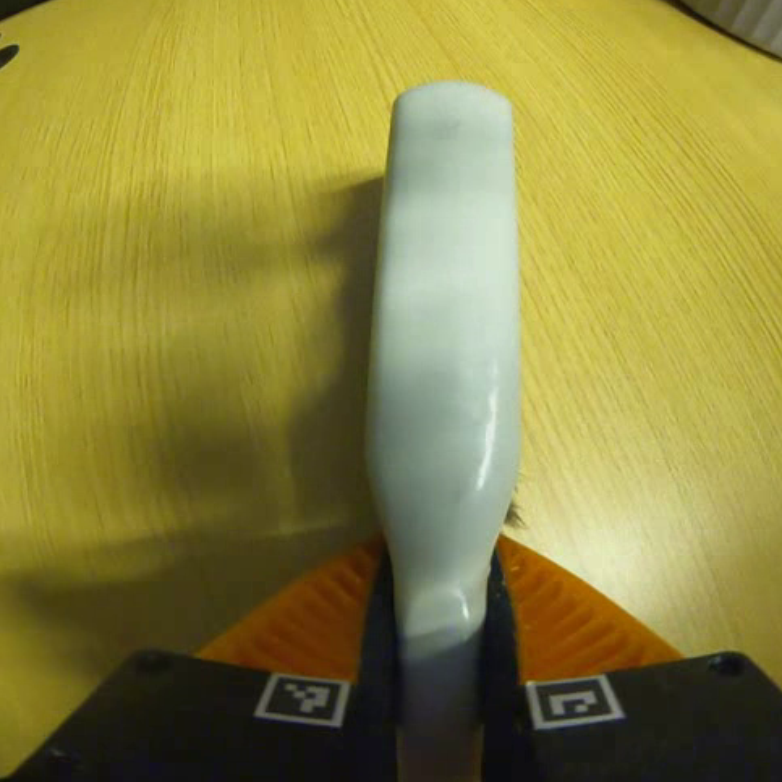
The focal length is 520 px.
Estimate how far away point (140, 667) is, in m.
0.060
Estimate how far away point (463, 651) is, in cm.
9.4
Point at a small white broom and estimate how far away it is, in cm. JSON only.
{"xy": [444, 342], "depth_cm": 11.3}
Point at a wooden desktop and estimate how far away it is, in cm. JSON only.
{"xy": [78, 342], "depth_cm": 16.0}
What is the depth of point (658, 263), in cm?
18.0
